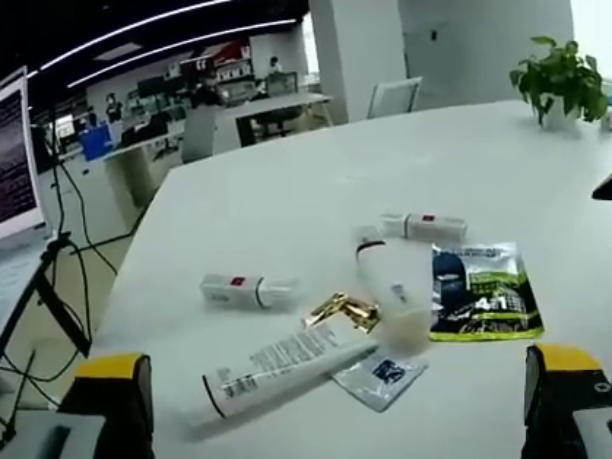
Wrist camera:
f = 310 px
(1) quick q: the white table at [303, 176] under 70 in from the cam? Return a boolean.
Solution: true
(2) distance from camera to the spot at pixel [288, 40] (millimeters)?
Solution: It's about 5001 mm away.
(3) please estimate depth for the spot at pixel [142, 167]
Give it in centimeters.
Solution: I'd estimate 260.3 cm.
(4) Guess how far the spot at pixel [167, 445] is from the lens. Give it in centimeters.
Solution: About 20.5 cm from the camera.
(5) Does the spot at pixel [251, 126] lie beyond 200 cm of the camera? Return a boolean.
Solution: true
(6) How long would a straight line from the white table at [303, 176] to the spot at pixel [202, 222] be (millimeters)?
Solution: It's about 263 mm.
